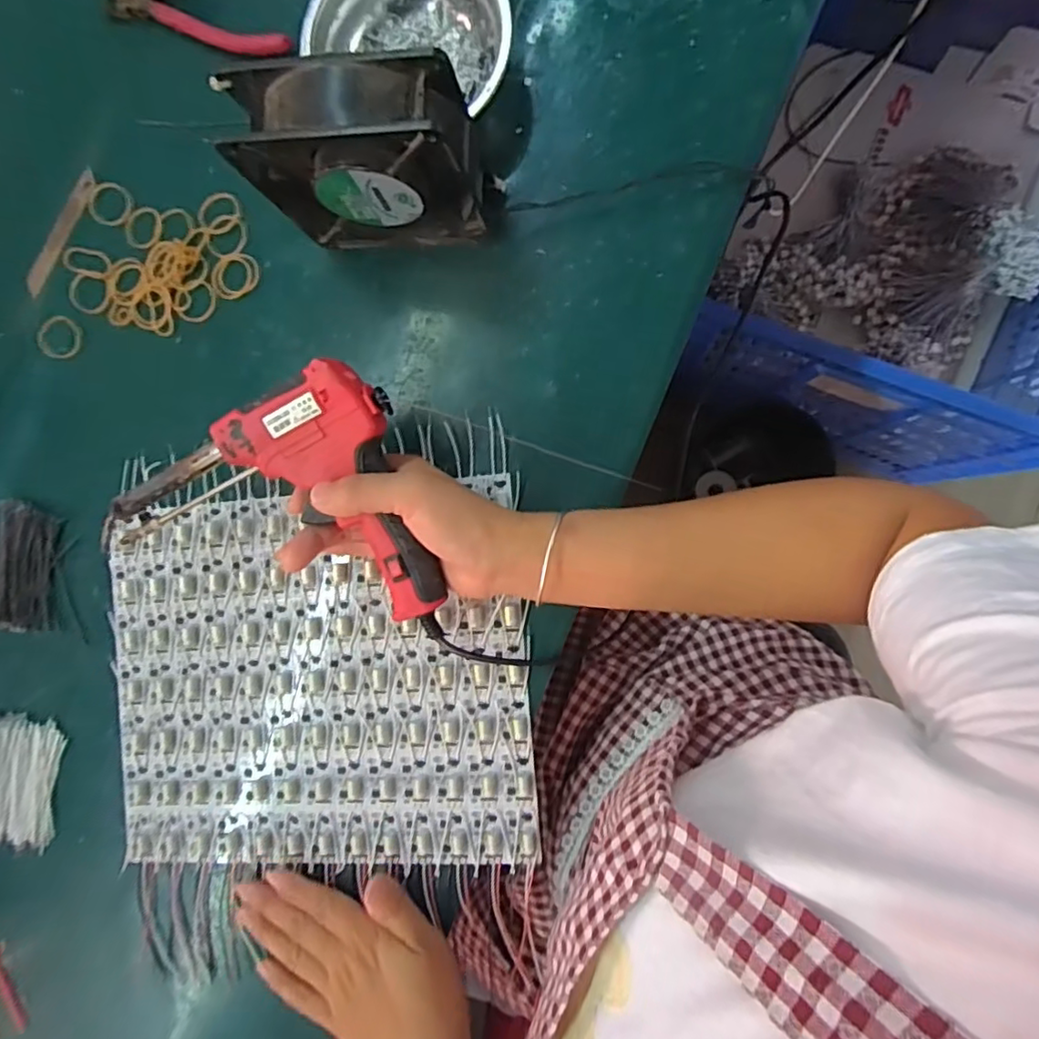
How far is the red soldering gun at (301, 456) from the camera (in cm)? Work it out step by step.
Opposite edges: (120, 495), (436, 610)
True size ≈ 19.2 cm
Size in the image = √((436 − 120)² + (610 − 495)²) = 336 px
Focal length ≈ 620 px
Distance from the camera = focal length × true size / size in the image = 620 × 19.2 / 336 = 35.4 cm
